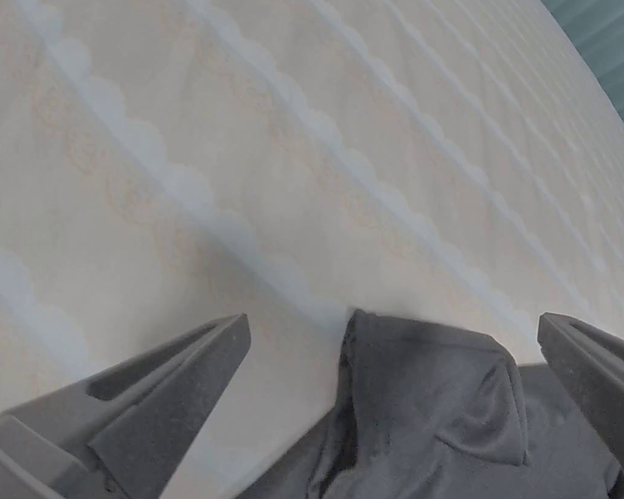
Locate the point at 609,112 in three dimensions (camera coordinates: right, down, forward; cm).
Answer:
(85.4, -35.7, 58.9)

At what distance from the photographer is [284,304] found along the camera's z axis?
0.478 feet

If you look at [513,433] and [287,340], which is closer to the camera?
[287,340]

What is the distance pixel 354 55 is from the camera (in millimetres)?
189

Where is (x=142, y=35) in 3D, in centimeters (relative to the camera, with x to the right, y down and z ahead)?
(-9.4, -10.1, 13.3)

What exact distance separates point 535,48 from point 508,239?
444mm

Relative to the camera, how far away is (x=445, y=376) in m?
0.157

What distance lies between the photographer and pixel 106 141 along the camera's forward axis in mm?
124

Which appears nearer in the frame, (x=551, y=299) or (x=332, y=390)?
(x=332, y=390)

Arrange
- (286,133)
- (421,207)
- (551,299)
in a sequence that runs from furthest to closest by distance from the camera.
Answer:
1. (551,299)
2. (421,207)
3. (286,133)

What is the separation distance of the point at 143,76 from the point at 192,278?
0.313 feet

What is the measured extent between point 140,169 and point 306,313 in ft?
0.312

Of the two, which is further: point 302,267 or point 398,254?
point 398,254

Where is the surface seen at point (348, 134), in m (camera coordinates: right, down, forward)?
(0.020, -0.067, 0.176)

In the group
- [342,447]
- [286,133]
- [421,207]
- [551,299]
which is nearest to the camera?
[342,447]

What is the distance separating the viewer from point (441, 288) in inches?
7.22

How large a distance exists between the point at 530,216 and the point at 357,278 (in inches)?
7.66

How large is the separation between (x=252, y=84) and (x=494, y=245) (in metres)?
0.199

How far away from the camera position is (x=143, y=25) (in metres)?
0.133

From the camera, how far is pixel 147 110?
132mm

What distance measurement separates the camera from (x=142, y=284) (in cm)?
12.4

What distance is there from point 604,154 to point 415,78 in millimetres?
527

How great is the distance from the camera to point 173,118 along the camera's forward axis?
137 millimetres
